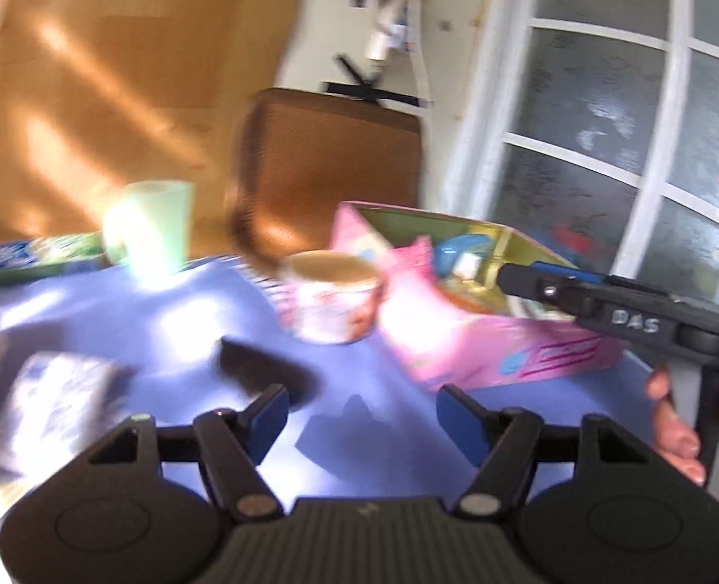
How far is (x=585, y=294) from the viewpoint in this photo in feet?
0.519

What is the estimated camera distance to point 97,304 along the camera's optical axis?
29.4cm

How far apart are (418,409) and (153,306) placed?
0.251 metres

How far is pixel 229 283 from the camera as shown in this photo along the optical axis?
38.4 cm

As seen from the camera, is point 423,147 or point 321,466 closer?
point 321,466

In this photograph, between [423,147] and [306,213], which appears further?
[423,147]

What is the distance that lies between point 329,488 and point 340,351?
0.132m

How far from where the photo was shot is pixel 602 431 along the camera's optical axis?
0.246 feet

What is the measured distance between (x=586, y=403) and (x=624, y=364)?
15.4cm

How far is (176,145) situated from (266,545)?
499 millimetres

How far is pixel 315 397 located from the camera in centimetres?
24.9

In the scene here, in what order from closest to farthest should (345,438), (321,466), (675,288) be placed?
(321,466), (345,438), (675,288)

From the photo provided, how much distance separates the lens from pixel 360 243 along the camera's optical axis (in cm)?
40.8

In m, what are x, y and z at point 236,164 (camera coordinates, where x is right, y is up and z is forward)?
(-0.168, 0.174, 0.474)

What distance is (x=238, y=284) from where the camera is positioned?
0.388 metres

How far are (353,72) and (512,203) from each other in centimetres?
41.0

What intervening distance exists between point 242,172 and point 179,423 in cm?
37.0

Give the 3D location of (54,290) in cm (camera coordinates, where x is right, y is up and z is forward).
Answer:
(-31.8, 0.5, 29.7)

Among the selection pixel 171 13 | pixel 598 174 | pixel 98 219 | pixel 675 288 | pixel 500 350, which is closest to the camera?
pixel 500 350

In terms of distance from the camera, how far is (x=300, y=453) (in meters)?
0.202

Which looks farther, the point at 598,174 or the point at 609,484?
the point at 598,174

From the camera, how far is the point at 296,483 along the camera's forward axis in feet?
0.596

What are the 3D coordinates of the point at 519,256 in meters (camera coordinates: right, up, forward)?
(0.261, 0.059, 0.577)
